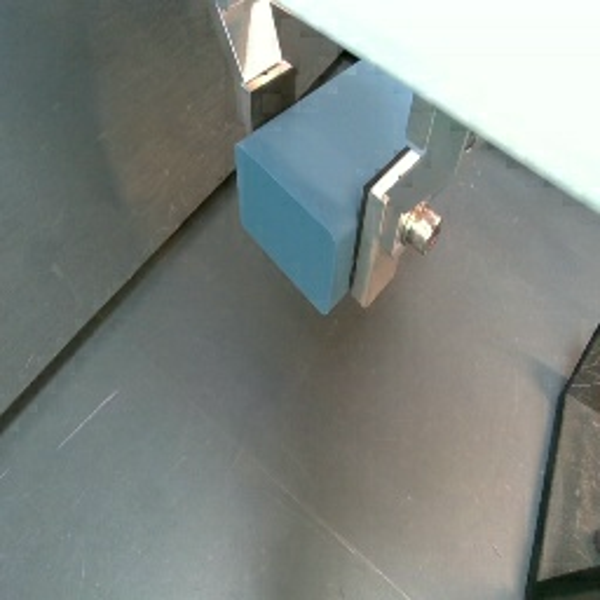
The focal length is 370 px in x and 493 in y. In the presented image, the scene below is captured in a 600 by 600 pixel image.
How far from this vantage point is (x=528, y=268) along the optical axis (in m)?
0.217

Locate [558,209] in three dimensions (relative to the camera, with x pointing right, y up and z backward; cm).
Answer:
(17.7, 4.6, -24.1)

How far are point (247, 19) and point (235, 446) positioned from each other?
5.09 inches

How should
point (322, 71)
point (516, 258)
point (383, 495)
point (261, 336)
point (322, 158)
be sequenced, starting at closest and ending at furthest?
point (322, 158), point (383, 495), point (261, 336), point (516, 258), point (322, 71)

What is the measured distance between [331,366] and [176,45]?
16.3cm

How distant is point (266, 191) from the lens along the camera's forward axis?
134 mm

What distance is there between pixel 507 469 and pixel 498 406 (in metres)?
0.023

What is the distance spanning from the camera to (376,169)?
0.133 metres

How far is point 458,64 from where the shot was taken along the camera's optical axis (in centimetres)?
6.7

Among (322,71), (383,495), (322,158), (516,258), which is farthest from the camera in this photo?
(322,71)

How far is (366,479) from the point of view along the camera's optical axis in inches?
6.29

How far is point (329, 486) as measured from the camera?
15.8 centimetres

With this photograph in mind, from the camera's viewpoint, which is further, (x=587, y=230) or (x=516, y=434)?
(x=587, y=230)

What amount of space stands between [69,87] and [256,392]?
0.143 m

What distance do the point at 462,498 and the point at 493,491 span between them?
0.57 inches

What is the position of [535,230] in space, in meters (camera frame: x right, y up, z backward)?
(0.155, 0.034, -0.232)

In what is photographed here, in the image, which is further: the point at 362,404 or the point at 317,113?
the point at 362,404

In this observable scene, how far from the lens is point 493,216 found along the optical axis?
236 mm

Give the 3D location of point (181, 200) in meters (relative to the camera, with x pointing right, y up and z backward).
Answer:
(-0.064, 0.044, -0.212)

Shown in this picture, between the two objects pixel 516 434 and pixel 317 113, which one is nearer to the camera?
pixel 317 113

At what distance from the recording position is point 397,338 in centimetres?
19.2

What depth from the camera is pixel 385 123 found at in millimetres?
148

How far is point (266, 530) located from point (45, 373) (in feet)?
0.395
